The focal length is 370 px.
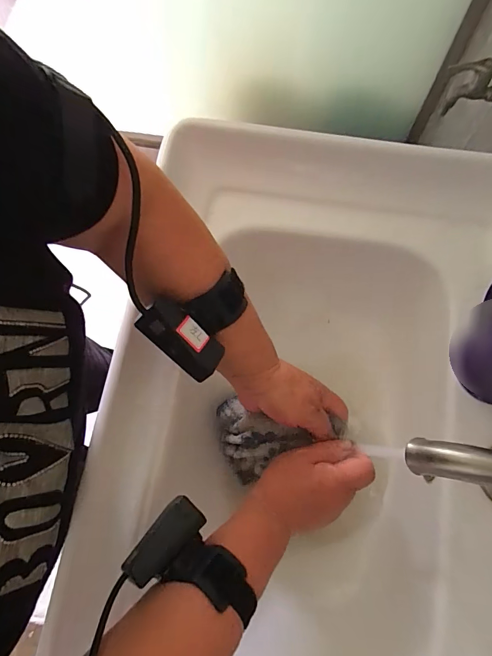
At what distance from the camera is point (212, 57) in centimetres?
124.4

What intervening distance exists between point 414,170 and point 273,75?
3.484ft

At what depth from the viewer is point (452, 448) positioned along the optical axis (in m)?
0.270

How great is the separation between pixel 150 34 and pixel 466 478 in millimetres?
1549

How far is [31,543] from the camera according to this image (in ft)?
0.707

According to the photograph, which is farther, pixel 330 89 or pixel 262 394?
pixel 330 89

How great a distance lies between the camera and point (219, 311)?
30.7 centimetres

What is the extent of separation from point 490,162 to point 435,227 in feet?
0.271

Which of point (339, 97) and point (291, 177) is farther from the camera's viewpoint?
point (339, 97)

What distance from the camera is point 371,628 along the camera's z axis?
357 mm

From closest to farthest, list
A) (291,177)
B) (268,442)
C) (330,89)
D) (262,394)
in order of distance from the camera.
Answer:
(262,394), (268,442), (291,177), (330,89)

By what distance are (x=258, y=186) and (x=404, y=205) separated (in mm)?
172

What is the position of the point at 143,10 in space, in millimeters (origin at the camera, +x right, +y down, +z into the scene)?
(-311, -970, 1218)

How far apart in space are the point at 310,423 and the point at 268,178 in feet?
0.939

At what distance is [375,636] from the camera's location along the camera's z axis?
35.0 cm

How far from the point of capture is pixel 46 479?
228 millimetres

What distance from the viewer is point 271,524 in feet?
0.993

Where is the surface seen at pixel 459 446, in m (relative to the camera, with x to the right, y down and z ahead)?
(0.164, 0.092, 0.269)

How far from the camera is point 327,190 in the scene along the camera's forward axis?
43.9cm

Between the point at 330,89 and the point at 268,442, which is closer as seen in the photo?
the point at 268,442

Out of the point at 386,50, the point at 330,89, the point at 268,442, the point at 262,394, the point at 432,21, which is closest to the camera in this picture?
the point at 262,394

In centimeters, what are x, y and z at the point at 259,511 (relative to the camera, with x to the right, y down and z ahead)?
(1.2, 16.3, 31.2)

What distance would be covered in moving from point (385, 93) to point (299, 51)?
31.8 centimetres
